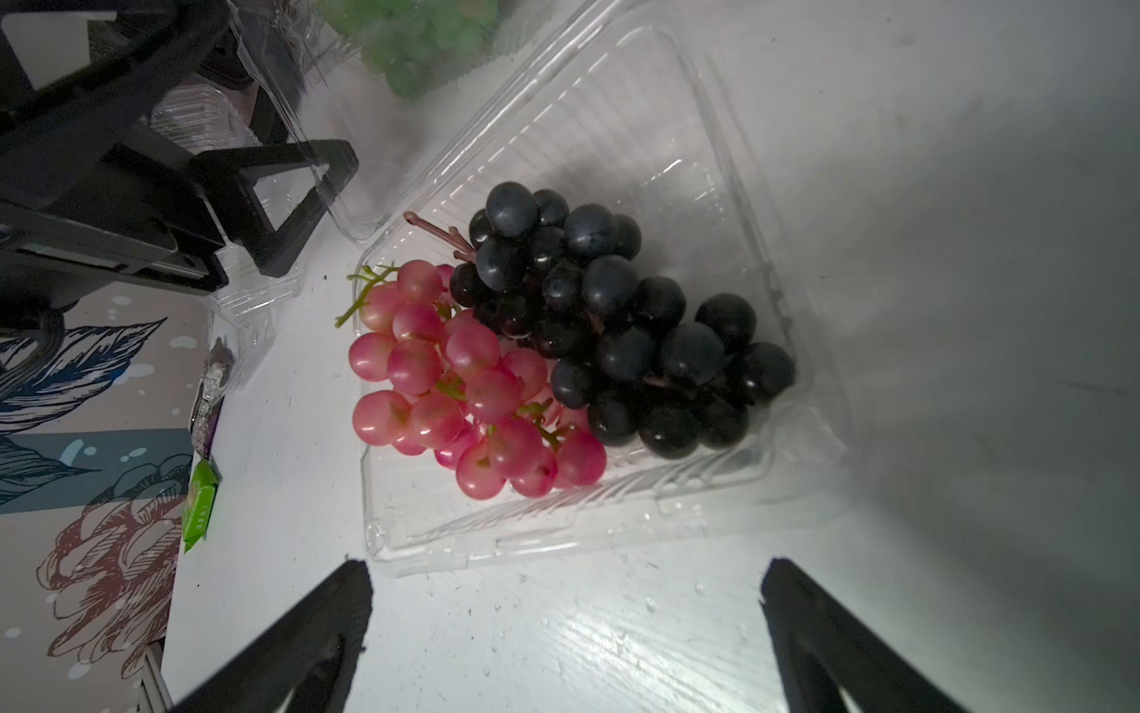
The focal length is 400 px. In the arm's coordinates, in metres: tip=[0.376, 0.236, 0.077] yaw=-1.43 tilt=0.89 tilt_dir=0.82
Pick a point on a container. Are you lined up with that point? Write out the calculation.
Container: at (607, 125)
Going straight down, the gripper lands at: (675, 531)
Error right in the image ~ -0.021 m
Error up in the image ~ 0.160 m
Image right, in the arm's axes = (cos(yaw), sin(yaw)) = (cos(-1.43), sin(-1.43)) = (0.140, -0.990)
Image up, in the arm's axes = (-sin(yaw), cos(yaw)) = (0.990, 0.140)
Move = error right * image right + error up * image up = -0.021 * (0.140, -0.990) + 0.160 * (0.990, 0.140) = (0.155, 0.043) m
Goal = tip + move = (0.376, 0.236) + (0.155, 0.043) = (0.531, 0.279) m
Length of the move = sqrt(0.155**2 + 0.043**2) = 0.161 m
Lined up (within 0.02 m)? 0.161 >= 0.02, so no
